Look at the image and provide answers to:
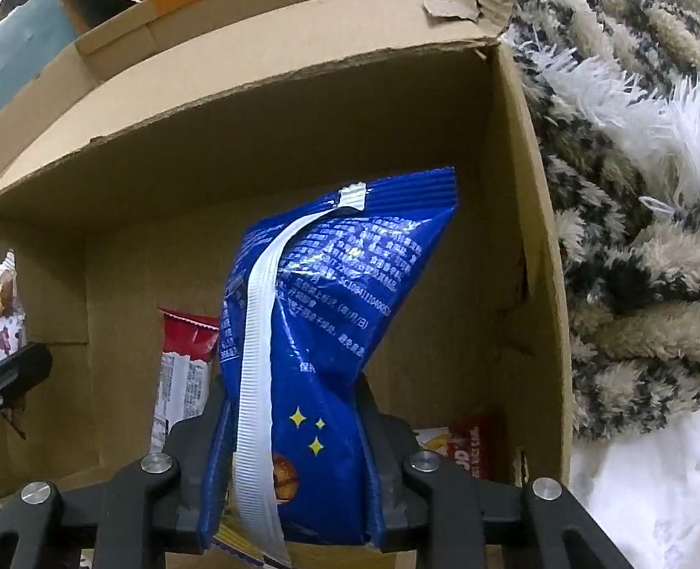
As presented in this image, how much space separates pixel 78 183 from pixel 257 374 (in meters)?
0.150

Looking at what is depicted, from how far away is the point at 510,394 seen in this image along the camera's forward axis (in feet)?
0.548

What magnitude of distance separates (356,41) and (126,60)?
24.3 cm

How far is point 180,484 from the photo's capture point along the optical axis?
0.226 feet

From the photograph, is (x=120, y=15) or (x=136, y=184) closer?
(x=136, y=184)

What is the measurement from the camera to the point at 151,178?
176 mm

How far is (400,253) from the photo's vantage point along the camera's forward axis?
0.093m

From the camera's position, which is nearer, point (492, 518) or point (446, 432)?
point (492, 518)

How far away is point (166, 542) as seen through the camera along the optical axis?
0.058 metres

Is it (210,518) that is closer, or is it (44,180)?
(210,518)

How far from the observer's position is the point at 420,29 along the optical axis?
0.118 m

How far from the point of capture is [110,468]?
229 mm

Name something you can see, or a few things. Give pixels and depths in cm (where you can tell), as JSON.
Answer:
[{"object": "red-and-white packet", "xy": [474, 448], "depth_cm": 17.7}, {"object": "blue snack bag", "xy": [330, 318], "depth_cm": 8.8}, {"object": "patterned fleece blanket", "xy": [689, 239]}]

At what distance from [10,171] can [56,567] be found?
8.57 inches

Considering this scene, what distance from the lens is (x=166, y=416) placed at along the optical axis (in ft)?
0.693

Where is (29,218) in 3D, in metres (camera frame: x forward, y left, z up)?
(0.189, 0.190, 0.040)

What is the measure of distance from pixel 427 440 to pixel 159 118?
0.180m

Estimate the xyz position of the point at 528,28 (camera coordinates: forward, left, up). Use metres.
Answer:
(0.186, -0.109, 0.144)
